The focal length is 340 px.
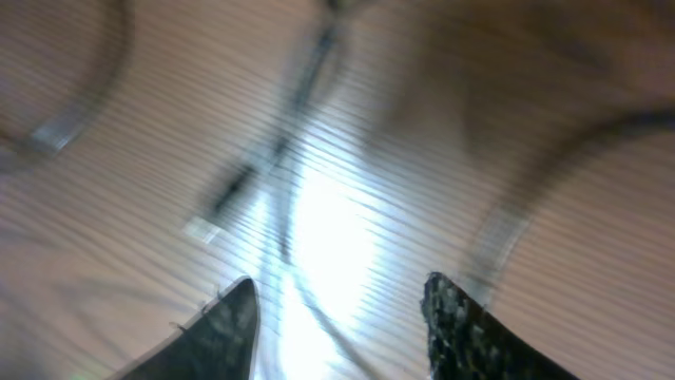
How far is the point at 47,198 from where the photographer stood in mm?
188

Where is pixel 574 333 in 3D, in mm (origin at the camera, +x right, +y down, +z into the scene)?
(108, 65, 152)

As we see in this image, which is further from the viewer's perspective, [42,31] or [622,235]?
[42,31]

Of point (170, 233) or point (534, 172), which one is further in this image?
point (170, 233)

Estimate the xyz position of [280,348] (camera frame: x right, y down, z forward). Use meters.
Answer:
(-0.030, 0.089, 0.190)

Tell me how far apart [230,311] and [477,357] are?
0.05 meters

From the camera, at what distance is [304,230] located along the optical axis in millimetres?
163

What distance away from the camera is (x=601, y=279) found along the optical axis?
5.59 inches

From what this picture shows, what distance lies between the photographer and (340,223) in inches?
6.21

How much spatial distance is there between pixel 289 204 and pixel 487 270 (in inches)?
3.69

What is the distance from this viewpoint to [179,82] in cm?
15.1

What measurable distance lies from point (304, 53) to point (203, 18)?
4.5cm

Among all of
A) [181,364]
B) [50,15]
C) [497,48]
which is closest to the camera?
[181,364]

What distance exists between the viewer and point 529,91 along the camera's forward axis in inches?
4.92

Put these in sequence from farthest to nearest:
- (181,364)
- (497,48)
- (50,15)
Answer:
(50,15) → (497,48) → (181,364)

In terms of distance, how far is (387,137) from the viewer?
0.14 meters

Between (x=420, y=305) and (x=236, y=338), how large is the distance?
0.11 m

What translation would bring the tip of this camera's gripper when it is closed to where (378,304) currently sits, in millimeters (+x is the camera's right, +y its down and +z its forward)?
(22, 22, 73)

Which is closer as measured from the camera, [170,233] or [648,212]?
[648,212]

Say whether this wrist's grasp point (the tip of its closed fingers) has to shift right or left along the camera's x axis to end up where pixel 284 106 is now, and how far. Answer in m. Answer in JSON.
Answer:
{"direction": "left", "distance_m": 0.021}

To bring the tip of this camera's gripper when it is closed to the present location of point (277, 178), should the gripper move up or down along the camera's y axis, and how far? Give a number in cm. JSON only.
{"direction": "up", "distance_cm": 3.9}

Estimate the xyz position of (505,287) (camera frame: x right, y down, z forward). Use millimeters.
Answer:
(76, 44, 152)

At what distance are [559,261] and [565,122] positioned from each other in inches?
2.29

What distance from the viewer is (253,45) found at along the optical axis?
140mm

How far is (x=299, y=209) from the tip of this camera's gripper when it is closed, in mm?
71

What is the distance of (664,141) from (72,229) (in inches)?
10.98

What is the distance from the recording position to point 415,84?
0.13 metres
